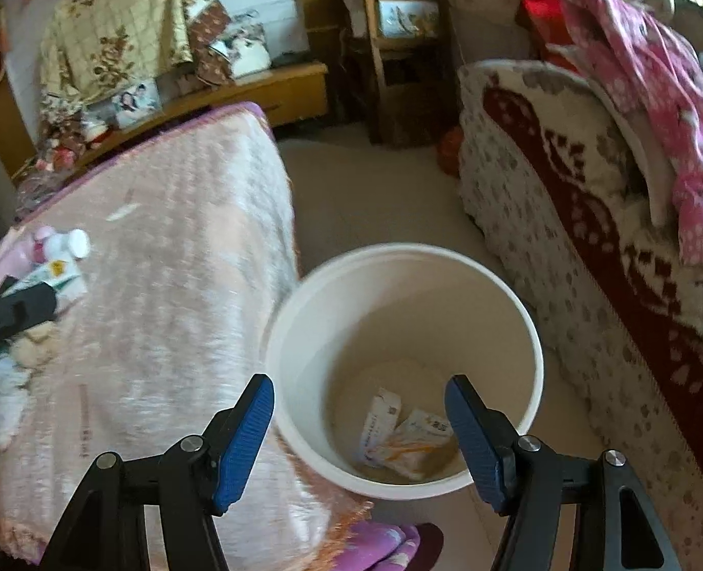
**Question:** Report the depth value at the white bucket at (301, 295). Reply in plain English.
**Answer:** Depth: 13.1 inches.

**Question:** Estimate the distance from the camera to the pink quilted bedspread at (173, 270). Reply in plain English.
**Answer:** I'd estimate 10.2 inches.

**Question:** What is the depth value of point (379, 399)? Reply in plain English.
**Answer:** Around 18.6 inches.

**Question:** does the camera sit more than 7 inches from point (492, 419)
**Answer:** no

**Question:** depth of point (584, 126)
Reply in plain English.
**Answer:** Around 14.5 inches.

